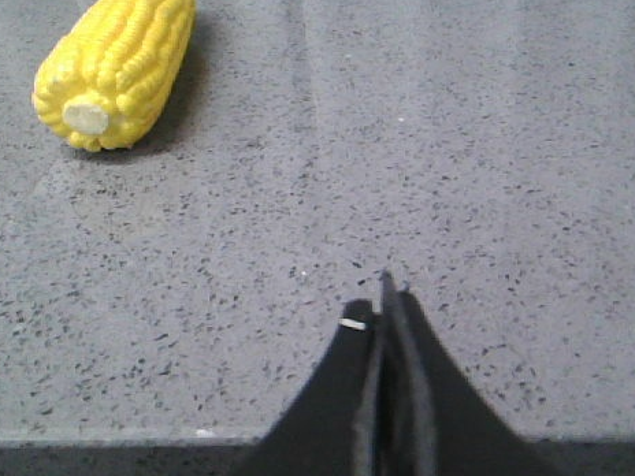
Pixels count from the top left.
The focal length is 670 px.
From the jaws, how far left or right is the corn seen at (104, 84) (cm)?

It comes to 11.0 cm to the left.

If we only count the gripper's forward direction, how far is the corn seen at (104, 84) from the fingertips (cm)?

About 16.3 cm, forward only.

